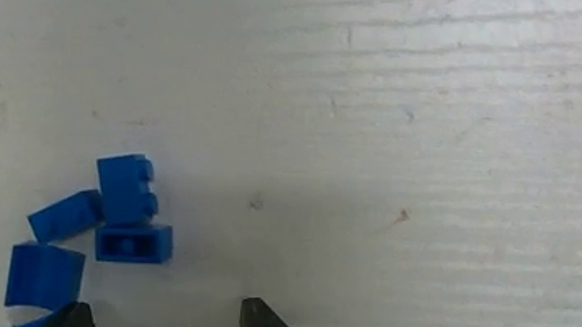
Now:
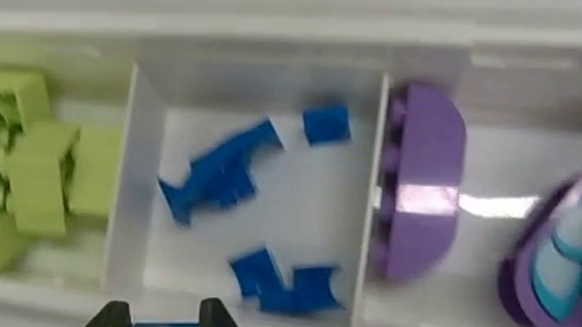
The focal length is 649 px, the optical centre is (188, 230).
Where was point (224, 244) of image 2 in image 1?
out of view
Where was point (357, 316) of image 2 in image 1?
out of view
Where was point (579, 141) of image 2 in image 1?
out of view
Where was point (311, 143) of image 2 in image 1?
out of view
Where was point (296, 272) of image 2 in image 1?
out of view
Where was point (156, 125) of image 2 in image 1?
out of view
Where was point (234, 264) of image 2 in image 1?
out of view
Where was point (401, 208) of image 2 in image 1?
out of view
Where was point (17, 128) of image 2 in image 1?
out of view
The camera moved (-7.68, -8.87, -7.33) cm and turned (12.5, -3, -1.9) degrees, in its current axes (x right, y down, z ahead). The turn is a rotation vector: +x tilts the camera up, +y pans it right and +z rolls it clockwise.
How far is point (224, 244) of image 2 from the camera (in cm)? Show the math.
In image 1: out of view, so can't triangulate
Estimated depth ≈ 25.2 cm
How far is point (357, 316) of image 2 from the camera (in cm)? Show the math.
In image 1: out of view, so can't triangulate
Estimated depth ≈ 19.9 cm
